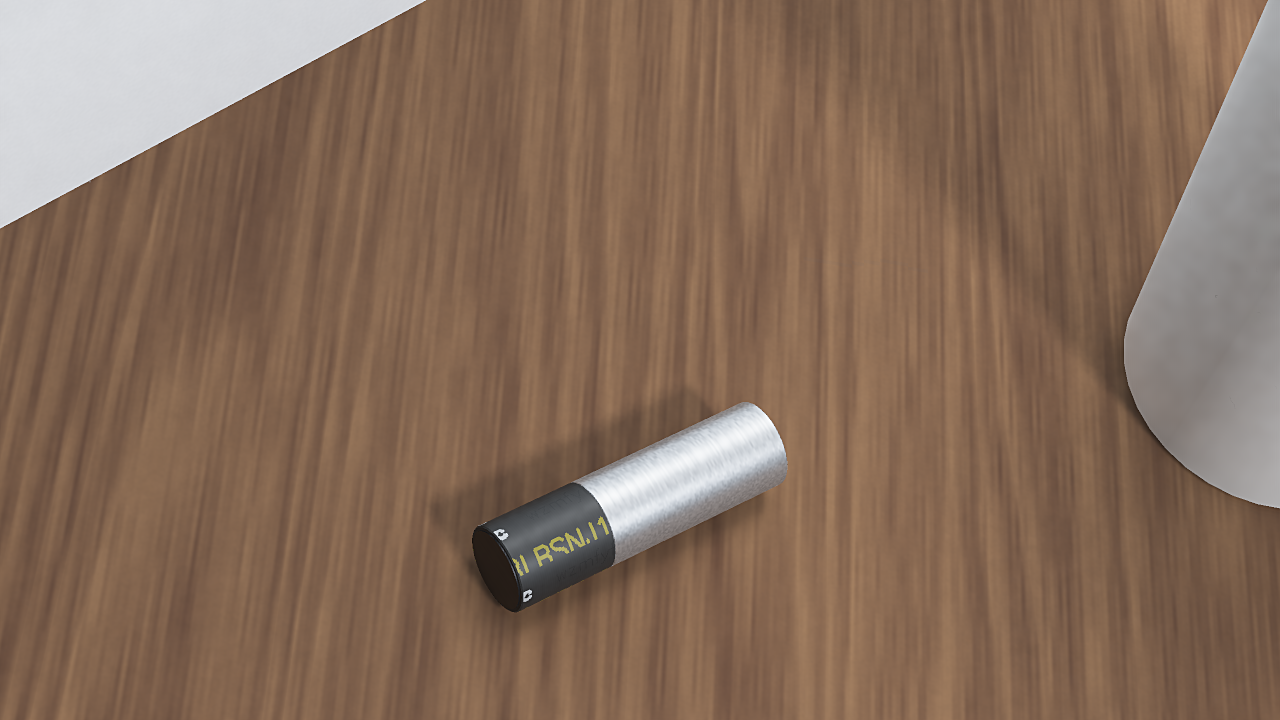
the battery located at column 629, row 506 camera range = 0.43m.
the spot at column 102, row 43 z distance from camera = 0.43m.
the spot at column 228, row 115 z-depth = 0.47m.
the spot at column 229, row 42 depth (from camera) = 0.46m.
the spot at column 1237, row 480 z-depth = 0.47m.
